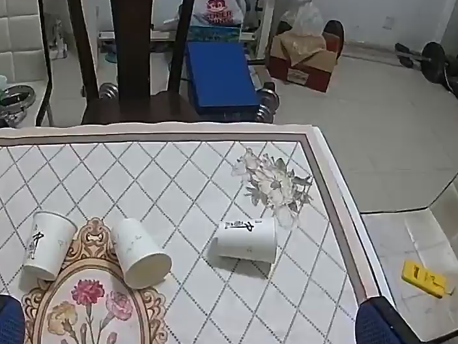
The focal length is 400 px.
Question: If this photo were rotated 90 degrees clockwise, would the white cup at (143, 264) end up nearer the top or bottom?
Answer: Top

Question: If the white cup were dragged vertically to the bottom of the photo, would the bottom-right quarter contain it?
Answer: No

